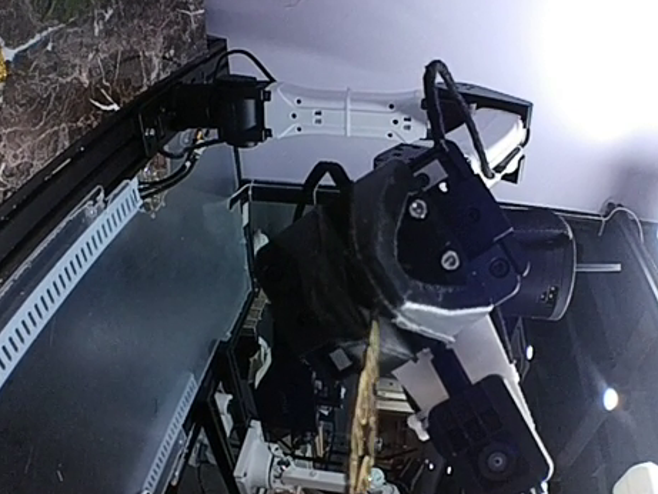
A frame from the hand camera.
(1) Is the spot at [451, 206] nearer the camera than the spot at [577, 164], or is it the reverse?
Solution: spot at [451, 206]
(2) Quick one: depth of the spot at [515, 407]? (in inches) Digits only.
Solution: 6.8
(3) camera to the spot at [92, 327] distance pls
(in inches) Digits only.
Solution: 19.4
